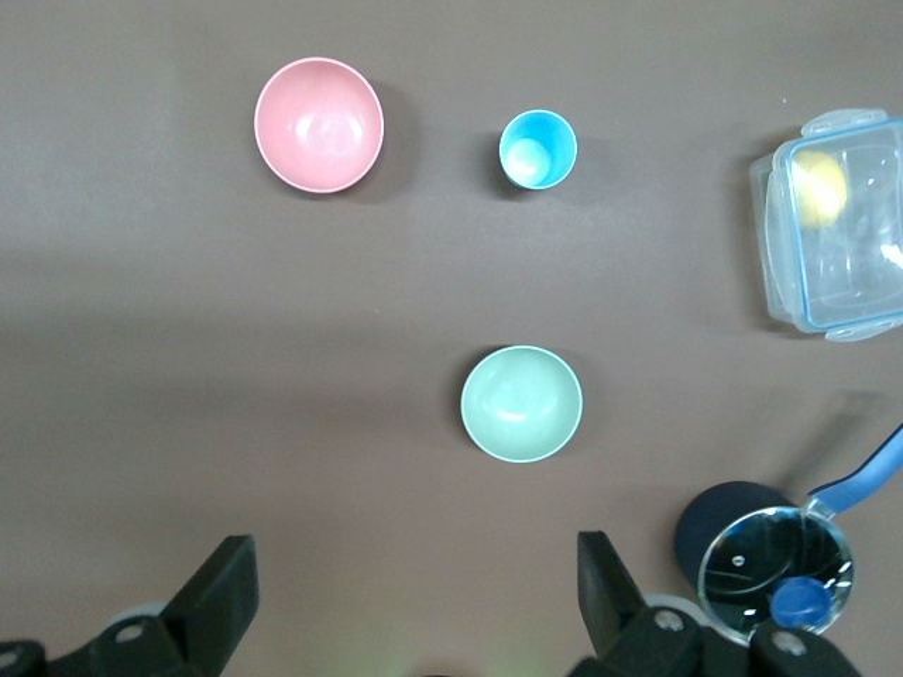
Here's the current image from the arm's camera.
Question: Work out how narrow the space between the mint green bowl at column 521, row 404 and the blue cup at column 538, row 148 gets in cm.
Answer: 17.5

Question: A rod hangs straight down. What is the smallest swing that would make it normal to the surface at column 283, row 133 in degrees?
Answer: 37

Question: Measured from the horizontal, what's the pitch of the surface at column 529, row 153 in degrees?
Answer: 2

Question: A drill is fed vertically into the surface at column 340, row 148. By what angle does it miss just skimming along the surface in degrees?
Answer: 89

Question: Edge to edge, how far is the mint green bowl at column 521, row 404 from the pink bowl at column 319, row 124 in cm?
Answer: 24.3

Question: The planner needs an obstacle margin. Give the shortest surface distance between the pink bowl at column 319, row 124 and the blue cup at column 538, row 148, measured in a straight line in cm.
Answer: 12.7

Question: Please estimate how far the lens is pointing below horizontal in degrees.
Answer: 81

